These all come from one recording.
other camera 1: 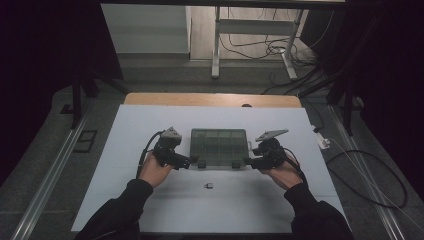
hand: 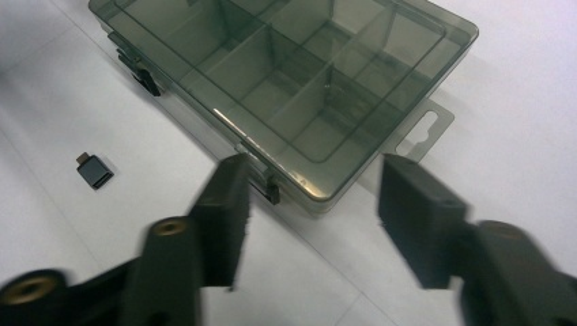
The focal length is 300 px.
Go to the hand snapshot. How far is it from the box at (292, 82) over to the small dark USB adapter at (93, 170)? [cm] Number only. 14.3
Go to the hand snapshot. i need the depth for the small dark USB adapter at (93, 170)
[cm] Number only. 18.7
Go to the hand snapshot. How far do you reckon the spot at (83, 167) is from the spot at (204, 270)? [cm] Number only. 16.1
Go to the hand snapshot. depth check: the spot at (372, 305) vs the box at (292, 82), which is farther box at (292, 82)
